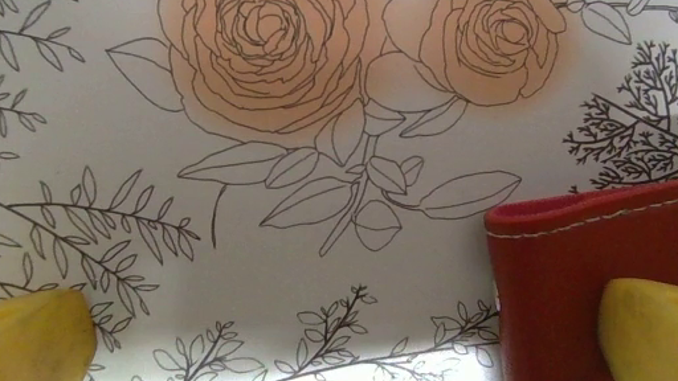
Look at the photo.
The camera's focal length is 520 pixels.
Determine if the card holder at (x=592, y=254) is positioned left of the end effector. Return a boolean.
False
